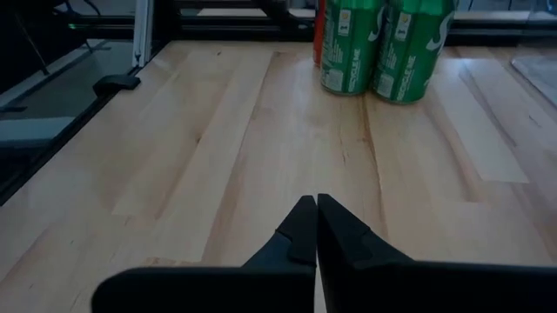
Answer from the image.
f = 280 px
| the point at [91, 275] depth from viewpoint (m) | 0.201 |
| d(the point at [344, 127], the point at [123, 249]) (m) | 0.241 |
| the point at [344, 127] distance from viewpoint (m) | 0.317 |
